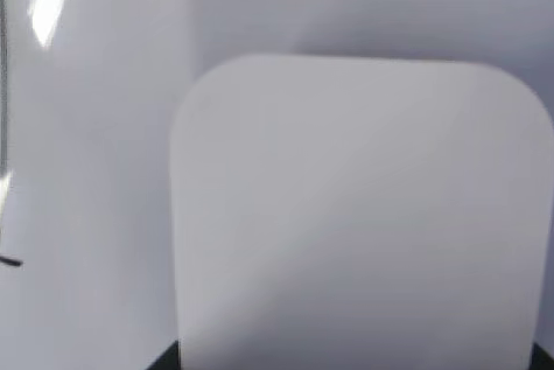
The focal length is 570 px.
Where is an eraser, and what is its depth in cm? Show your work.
Pixel: (364, 224)
Edge pixels: (177, 302), (539, 302)
Size in the image = 539 - 177 = 362 px
Actual size ≈ 6.1 cm
Distance = focal length × actual size / size in the image = 570 × 6.1 / 362 = 9.6 cm
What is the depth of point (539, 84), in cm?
10.9
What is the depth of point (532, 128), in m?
0.088
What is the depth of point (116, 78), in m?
0.119
